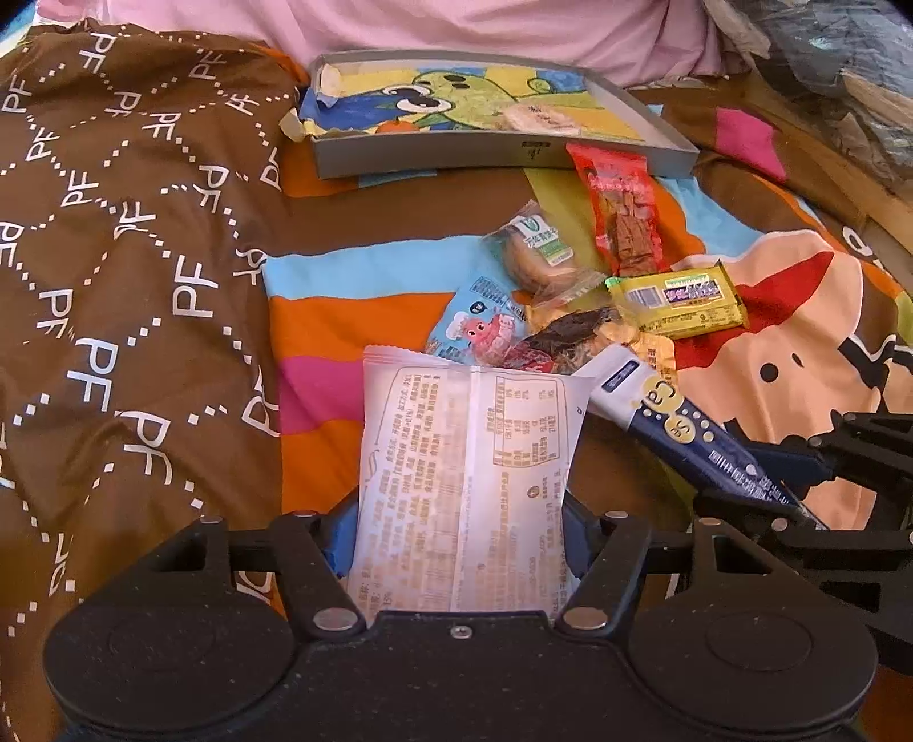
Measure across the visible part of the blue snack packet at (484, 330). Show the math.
Actual size ≈ 4.4 cm
Edges: (446, 308), (511, 346)
Size in the image = sqrt((511 - 446)^2 + (346 - 308)^2) = 75 px
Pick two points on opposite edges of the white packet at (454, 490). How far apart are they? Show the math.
Actual size ≈ 6.6 cm
Edges: (360, 483), (562, 500)
Size in the image = sqrt((562 - 360)^2 + (500 - 483)^2) = 203 px
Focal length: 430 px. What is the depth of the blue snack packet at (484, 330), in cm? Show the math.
Depth = focal length * actual size / size in the image = 430 * 4.4 / 75 = 25.2 cm
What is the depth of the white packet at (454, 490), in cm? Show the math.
Depth = focal length * actual size / size in the image = 430 * 6.6 / 203 = 14.0 cm
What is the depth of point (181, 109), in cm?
20.4
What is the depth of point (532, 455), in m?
0.14
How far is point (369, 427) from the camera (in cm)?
14.7
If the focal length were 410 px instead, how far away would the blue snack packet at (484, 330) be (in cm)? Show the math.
Depth = focal length * actual size / size in the image = 410 * 4.4 / 75 = 24.1 cm
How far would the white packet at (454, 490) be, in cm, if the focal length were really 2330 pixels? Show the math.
Depth = focal length * actual size / size in the image = 2330 * 6.6 / 203 = 75.8 cm
